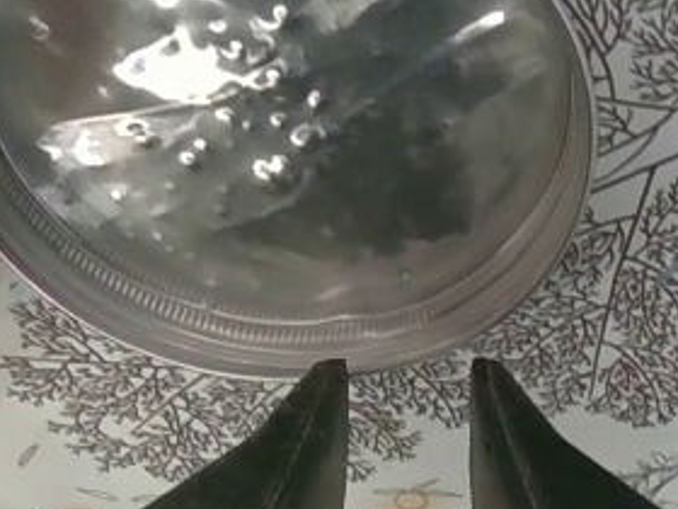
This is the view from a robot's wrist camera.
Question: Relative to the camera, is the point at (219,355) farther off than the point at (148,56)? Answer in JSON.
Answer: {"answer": true}

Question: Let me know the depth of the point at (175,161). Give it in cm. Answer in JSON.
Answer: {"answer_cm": 13.9}

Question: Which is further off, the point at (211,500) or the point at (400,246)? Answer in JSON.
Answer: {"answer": "point at (400,246)"}

